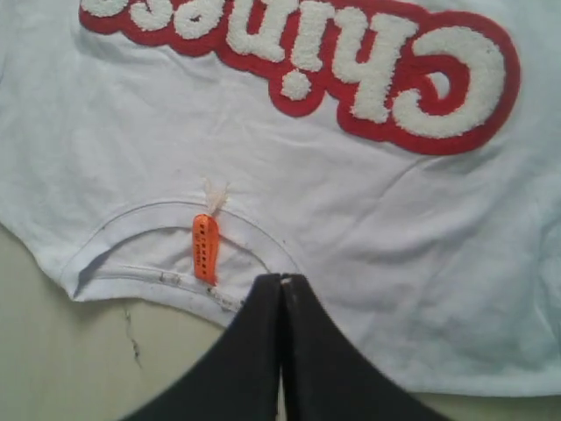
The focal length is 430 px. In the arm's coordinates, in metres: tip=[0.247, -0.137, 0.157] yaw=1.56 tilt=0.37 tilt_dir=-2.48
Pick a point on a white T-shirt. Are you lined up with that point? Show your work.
White T-shirt: at (380, 136)
Spot straight below the gripper: (341, 221)
Gap right in the picture ≈ 0.024 m
Gap up in the picture ≈ 0.056 m
Picture right, in the arm's axes = (cos(yaw), sin(yaw)) = (cos(1.56), sin(1.56)) = (0.011, 1.000)
Picture up, in the arm's axes = (-sin(yaw), cos(yaw)) = (-1.000, 0.011)
Move = gap right × picture right + gap up × picture up = 0.024 × (0.011, 1.000) + 0.056 × (-1.000, 0.011) = (-0.056, 0.025) m
New position = tip + move = (0.247, -0.137) + (-0.056, 0.025) = (0.191, -0.112) m
Length of the move = √((-0.056)² + 0.025²) = 0.061 m
Lined up (within 0.02 m)? 0.061 ≥ 0.02, so no
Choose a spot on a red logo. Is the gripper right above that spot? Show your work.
Red logo: at (423, 81)
Spot straight below the gripper: (341, 221)
Gap right in the picture ≈ 0.049 m
Gap up in the picture ≈ 0.090 m
Picture right, in the arm's axes = (cos(yaw), sin(yaw)) = (cos(1.56), sin(1.56)) = (0.011, 1.000)
Picture up, in the arm's axes = (-sin(yaw), cos(yaw)) = (-1.000, 0.011)
Move = gap right × picture right + gap up × picture up = 0.049 × (0.011, 1.000) + 0.090 × (-1.000, 0.011) = (-0.089, 0.050) m
New position = tip + move = (0.247, -0.137) + (-0.089, 0.050) = (0.158, -0.087) m
Length of the move = √((-0.089)² + 0.050²) = 0.102 m
Lined up (within 0.02 m)? 0.102 ≥ 0.02, so no
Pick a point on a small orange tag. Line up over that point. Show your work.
Small orange tag: at (205, 225)
Spot straight below the gripper: (341, 221)
Gap right in the picture ≈ -0.092 m
Gap up in the picture ≈ -0.005 m
Picture right, in the arm's axes = (cos(yaw), sin(yaw)) = (cos(1.56), sin(1.56)) = (0.011, 1.000)
Picture up, in the arm's axes = (-sin(yaw), cos(yaw)) = (-1.000, 0.011)
Move = gap right × picture right + gap up × picture up = -0.092 × (0.011, 1.000) + (-0.005) × (-1.000, 0.011) = (0.004, -0.092) m
New position = tip + move = (0.247, -0.137) + (0.004, -0.092) = (0.251, -0.229) m
Length of the move = √(0.004² + (-0.092)²) = 0.092 m
Already lined up (within 0.02 m)? 0.092 ≥ 0.02, so no
